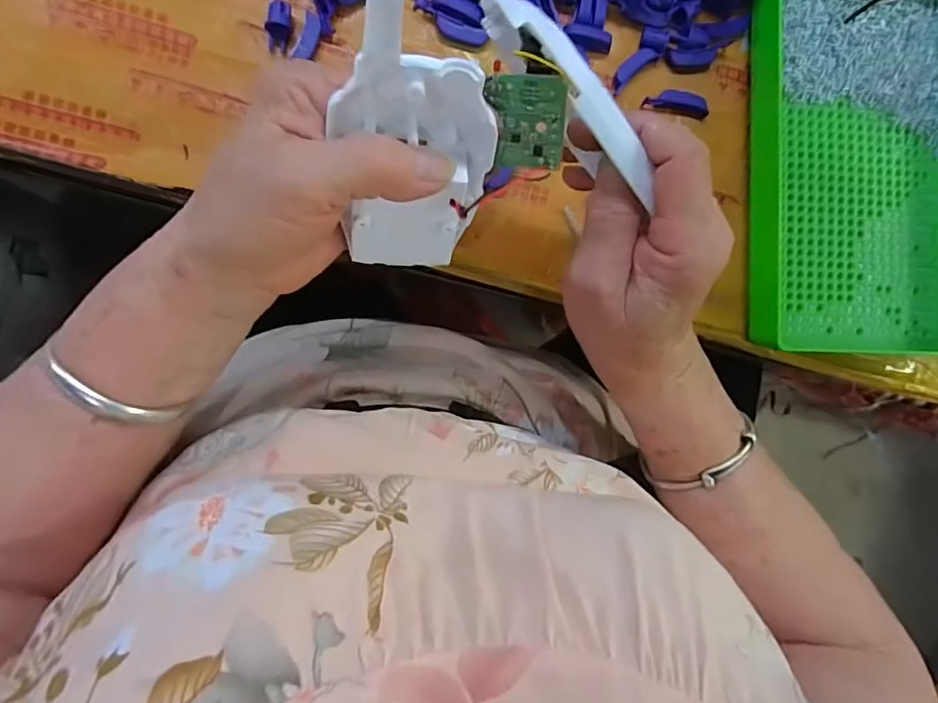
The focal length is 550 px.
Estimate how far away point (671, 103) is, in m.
0.348
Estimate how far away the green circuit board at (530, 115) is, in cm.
23.5
